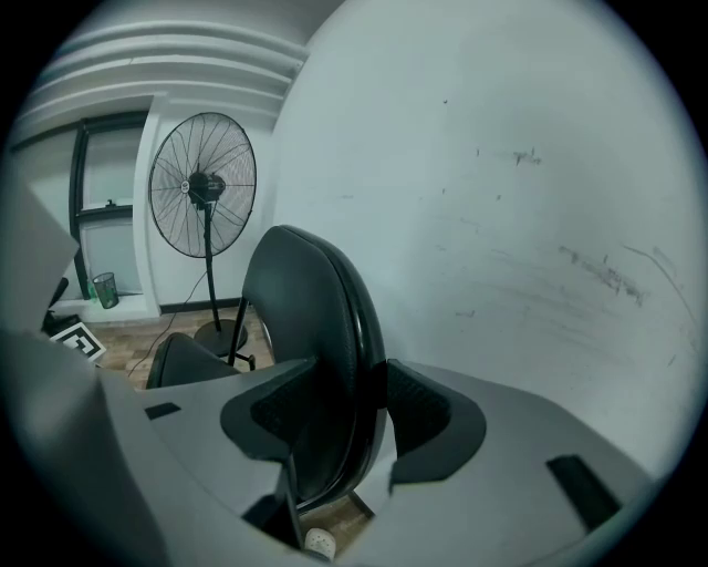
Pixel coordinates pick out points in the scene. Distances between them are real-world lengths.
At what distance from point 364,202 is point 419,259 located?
14.5 cm

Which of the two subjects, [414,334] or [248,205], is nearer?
[414,334]

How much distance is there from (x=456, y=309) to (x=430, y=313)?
0.106 feet

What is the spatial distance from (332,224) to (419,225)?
8.21 inches

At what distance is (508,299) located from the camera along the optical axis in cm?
12.7

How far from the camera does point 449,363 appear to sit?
17.4 cm

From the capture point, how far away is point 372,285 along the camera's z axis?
270 millimetres

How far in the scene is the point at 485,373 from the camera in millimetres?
141

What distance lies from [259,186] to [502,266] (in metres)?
1.524

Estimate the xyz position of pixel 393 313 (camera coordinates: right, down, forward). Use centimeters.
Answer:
(5.9, 4.5, 23.9)

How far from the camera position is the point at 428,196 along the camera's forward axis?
0.602 ft

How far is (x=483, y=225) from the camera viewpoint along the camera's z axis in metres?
0.140

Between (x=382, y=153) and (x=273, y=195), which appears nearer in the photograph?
(x=382, y=153)

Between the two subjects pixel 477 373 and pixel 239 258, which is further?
pixel 239 258

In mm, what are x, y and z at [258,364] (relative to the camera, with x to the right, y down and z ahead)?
(-618, 536, 950)

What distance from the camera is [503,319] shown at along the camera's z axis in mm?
130

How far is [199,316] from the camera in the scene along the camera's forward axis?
115.3 cm

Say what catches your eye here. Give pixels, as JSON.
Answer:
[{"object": "backrest", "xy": [311, 320]}]
